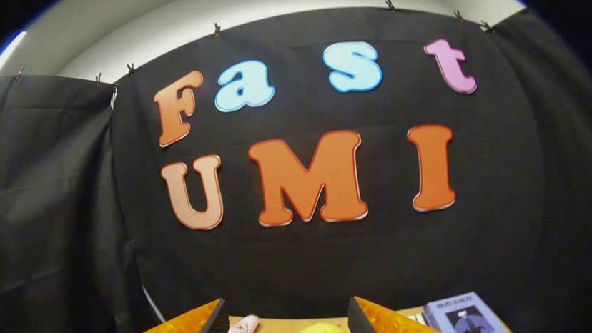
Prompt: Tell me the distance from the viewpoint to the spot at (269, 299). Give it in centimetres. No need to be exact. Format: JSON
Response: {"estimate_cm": 78}

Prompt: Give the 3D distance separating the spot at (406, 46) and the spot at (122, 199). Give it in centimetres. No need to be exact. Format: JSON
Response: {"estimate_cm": 138}

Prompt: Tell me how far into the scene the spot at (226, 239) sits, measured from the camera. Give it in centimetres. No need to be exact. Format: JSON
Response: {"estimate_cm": 82}

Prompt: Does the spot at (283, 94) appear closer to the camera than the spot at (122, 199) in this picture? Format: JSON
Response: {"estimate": true}

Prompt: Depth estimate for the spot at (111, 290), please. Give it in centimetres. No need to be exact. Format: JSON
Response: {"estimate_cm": 66}

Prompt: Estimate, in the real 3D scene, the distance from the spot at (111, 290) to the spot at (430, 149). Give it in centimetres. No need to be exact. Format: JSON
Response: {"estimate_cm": 140}

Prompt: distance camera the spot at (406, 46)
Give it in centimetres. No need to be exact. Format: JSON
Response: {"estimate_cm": 61}

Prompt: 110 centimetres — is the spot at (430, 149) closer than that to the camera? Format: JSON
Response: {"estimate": true}

